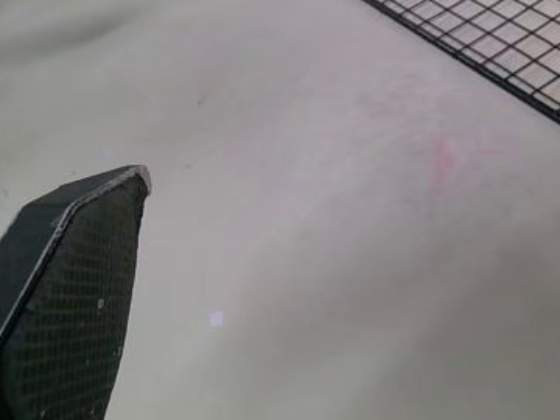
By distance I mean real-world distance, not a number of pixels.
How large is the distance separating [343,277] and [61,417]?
0.130 metres

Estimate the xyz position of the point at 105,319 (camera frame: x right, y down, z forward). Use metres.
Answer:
(-0.023, 0.014, 0.083)

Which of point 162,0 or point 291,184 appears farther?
point 162,0

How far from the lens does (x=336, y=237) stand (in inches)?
7.96

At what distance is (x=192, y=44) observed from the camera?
0.288 m

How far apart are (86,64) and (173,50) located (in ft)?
0.149

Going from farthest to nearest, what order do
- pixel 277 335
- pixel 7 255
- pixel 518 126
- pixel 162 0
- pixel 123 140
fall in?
pixel 162 0, pixel 123 140, pixel 518 126, pixel 277 335, pixel 7 255

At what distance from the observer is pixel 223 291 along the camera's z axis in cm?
20.0

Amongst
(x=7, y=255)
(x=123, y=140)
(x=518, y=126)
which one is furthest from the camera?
(x=123, y=140)

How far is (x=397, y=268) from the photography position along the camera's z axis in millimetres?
190

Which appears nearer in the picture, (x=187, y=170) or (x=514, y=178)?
(x=514, y=178)

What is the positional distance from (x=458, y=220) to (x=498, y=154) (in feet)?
0.101

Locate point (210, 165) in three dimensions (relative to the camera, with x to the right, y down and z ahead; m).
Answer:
(-0.026, -0.017, 0.236)

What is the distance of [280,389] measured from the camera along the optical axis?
0.574 feet

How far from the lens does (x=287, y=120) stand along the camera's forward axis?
0.241m

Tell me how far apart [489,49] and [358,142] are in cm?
7.0

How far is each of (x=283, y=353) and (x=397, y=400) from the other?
1.38 inches

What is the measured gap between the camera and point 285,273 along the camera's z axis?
7.81 inches

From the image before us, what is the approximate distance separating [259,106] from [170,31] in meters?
0.080

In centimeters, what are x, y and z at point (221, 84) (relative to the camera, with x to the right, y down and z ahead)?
(-2.5, -5.4, 26.4)

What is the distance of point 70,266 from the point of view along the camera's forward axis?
7.3 centimetres

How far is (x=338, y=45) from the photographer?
26.2 cm

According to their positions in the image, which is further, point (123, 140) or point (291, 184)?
point (123, 140)
